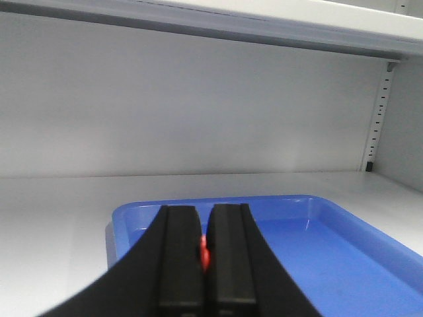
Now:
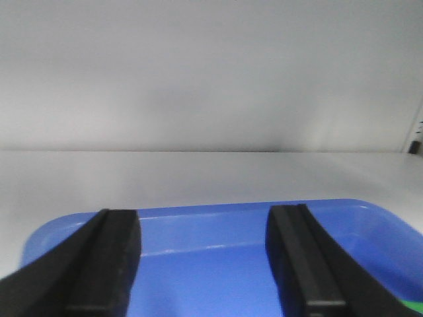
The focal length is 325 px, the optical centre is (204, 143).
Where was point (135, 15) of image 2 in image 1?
[160, 85]
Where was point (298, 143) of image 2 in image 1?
[277, 166]
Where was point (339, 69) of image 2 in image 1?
[301, 111]
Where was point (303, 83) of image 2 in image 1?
[276, 122]
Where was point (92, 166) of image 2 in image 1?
[133, 184]
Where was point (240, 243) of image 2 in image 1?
hidden
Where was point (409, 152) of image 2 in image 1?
[366, 170]
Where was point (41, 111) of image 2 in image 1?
[99, 149]
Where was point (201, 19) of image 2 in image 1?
[202, 84]
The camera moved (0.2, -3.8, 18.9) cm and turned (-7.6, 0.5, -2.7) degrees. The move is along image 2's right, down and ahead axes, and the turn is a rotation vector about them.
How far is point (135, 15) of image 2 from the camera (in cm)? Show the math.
Same point in image 1: (160, 85)
Lens distortion: small
With the camera's turn undone = (160, 85) rotated by (7.6, -0.5, 2.7) degrees = (159, 37)
Shift in x = 159 - 135 = 24 px
Pixels from centre = 159 - 204 = -45 px
Depth = (focal length × move right - pixels from centre × move ahead) / shift = (325 × 0.2 - (-45) × 18.9) / 24 = (65 - (-850.5)) / 24 = 915.5 / 24 = 38.1 cm
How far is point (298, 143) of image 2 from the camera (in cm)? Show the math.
Same point in image 1: (277, 166)
Lens distortion: small
With the camera's turn undone = (277, 166) rotated by (7.6, -0.5, 2.7) degrees = (274, 126)
Shift in x = 274 - 298 = -24 px
Pixels from centre = 274 - 204 = 70 px
Depth = (focal length × move right - pixels from centre × move ahead) / shift = (325 × 0.2 - 70 × 18.9) / (-24) = (65 - 1323) / (-24) = -1258 / (-24) = 52.4 cm
